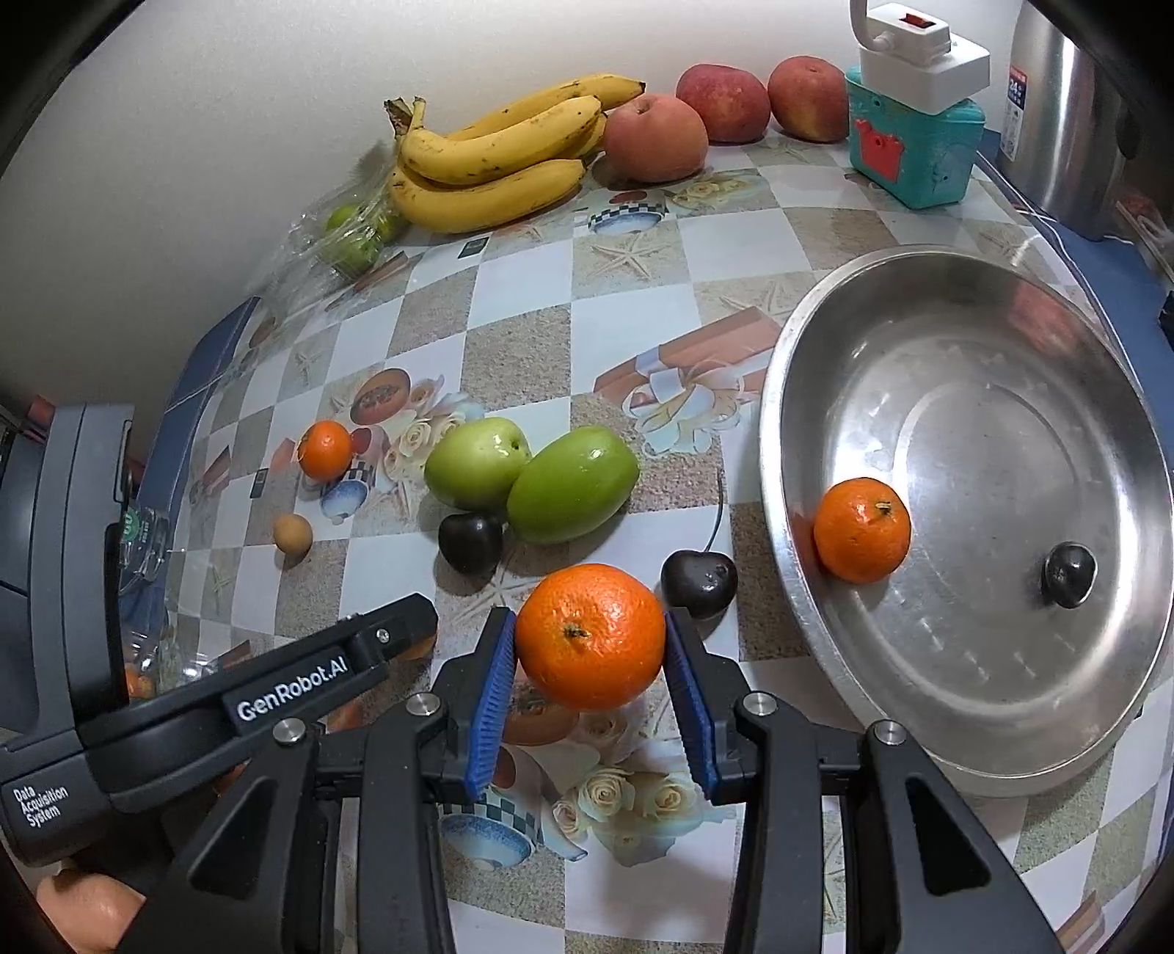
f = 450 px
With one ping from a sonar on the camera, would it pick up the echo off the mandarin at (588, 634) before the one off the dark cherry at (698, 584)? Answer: yes
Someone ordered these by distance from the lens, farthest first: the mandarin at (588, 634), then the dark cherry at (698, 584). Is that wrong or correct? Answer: wrong
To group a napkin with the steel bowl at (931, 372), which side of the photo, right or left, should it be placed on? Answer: right
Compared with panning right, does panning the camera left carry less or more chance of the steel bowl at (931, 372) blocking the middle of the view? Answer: less
